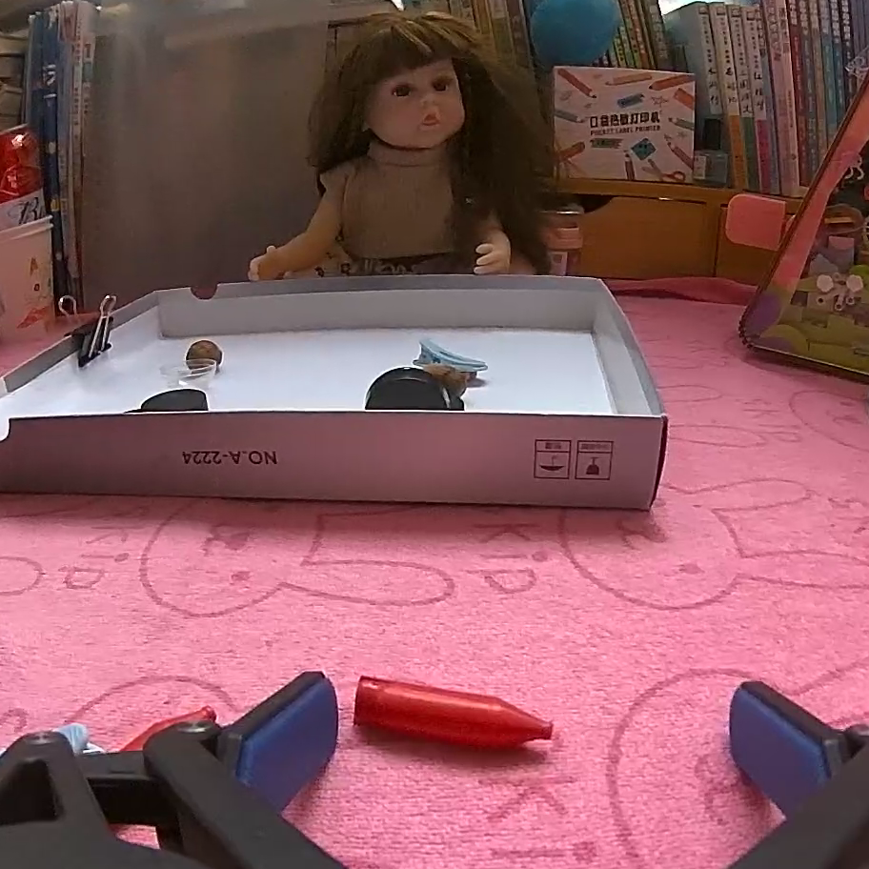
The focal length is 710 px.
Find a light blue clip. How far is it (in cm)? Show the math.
Location: (466, 366)
Edge pixels: (420, 351), (484, 362)
Span in pixels = sqrt((484 - 420)^2 + (362 - 351)^2) = 65 px
Actual span: about 3.4 cm
Depth = focal length * actual span / span in pixels = 710 * 3.4 / 65 = 37.1 cm
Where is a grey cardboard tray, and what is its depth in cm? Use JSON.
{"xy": [561, 421], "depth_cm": 23.3}
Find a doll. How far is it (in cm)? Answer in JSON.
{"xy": [430, 137], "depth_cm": 43.0}
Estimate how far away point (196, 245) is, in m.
0.520
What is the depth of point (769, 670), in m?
0.181
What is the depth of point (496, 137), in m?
0.446
